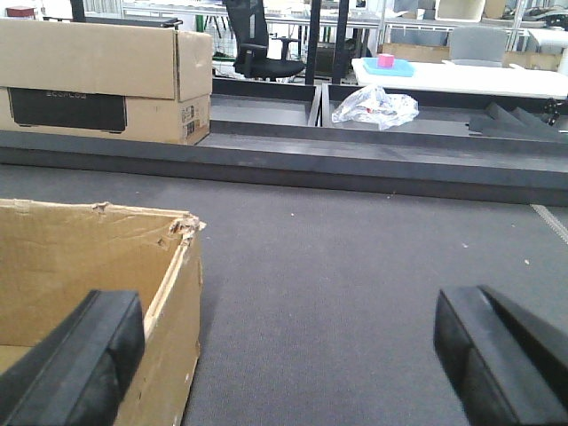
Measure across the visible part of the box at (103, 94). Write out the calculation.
Actual size ≈ 22.3 cm
Endpoints: (100, 136), (108, 25)
Apparent size = sqrt((108 - 100)^2 + (136 - 25)^2) = 111 px
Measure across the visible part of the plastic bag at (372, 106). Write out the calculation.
Actual size ≈ 27.8 cm
Endpoints: (344, 101), (417, 114)
Apparent size = sqrt((417 - 344)^2 + (114 - 101)^2) = 74 px
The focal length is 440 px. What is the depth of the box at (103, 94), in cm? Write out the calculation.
Depth = focal length * actual size / apparent size = 440 * 22.3 / 111 = 88.4 cm
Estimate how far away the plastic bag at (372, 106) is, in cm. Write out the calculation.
Depth = focal length * actual size / apparent size = 440 * 27.8 / 74 = 165.3 cm
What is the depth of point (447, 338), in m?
0.096
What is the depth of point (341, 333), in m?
0.564
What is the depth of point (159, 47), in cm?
84.5
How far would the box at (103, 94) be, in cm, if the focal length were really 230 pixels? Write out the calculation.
Depth = focal length * actual size / apparent size = 230 * 22.3 / 111 = 46.2 cm
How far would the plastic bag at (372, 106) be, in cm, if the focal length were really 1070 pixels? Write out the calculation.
Depth = focal length * actual size / apparent size = 1070 * 27.8 / 74 = 402.0 cm
